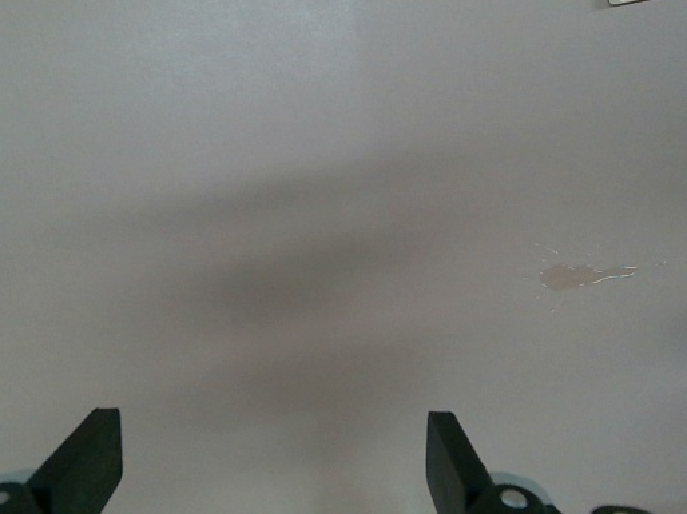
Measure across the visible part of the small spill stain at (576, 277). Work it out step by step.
True span ~ 9.7 cm
Opposite edges: (540, 277), (622, 277)
Span in pixels = 622 - 540 = 82 px
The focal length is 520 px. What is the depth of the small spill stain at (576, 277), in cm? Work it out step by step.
Depth = focal length * true span / span in pixels = 520 * 9.7 / 82 = 61.5 cm
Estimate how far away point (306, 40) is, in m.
0.497
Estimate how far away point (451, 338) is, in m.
0.592
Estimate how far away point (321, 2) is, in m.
0.489
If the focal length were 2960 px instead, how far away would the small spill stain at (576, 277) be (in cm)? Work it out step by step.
Depth = focal length * true span / span in pixels = 2960 * 9.7 / 82 = 350.1 cm
